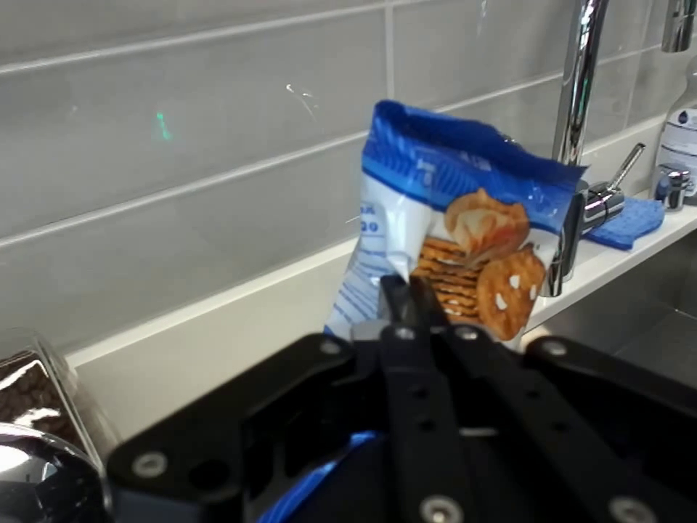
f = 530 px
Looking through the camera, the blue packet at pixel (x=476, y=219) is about 171 mm away.
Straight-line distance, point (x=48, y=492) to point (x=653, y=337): 832 mm.
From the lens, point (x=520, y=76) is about 588 mm away.
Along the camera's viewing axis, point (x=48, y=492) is 231 mm out.
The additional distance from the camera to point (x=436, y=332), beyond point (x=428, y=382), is 30 mm.
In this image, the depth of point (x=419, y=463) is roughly 78 mm.
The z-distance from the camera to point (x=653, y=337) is 826 mm.
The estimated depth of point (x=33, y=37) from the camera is 312 mm.
